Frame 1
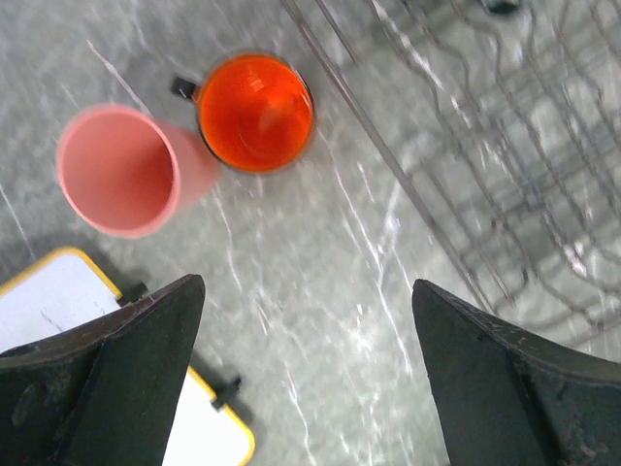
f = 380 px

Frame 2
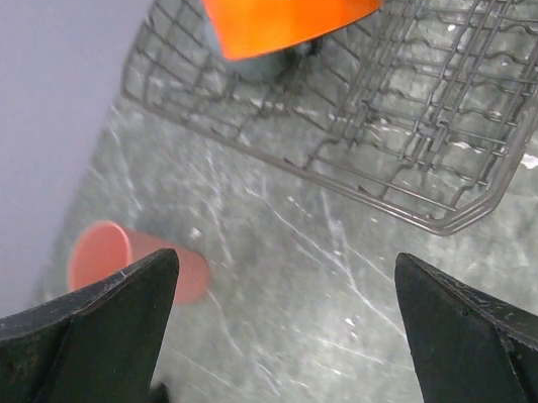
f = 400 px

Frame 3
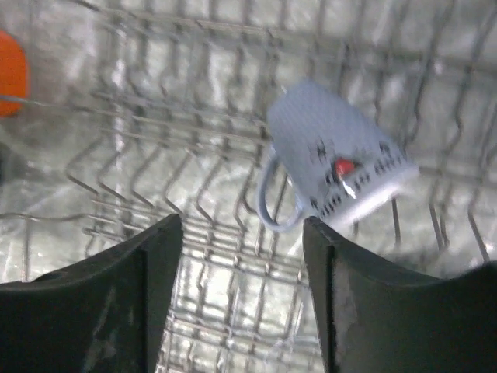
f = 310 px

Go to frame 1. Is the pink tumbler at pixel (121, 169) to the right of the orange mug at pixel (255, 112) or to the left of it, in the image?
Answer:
Left
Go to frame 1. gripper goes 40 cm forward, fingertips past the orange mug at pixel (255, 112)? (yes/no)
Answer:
Yes
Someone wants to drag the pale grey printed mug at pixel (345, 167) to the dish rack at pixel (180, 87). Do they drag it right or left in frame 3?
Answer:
Left
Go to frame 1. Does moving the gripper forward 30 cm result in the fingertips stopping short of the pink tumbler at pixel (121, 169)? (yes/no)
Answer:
No
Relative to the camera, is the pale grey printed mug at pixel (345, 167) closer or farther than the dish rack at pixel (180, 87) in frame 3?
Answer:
Closer
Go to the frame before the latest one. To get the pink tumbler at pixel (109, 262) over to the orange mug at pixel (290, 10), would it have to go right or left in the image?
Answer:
Right
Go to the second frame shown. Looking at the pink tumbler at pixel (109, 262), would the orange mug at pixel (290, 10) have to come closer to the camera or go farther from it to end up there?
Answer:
Farther
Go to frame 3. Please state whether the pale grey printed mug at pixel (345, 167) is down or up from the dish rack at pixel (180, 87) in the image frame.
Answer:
Down
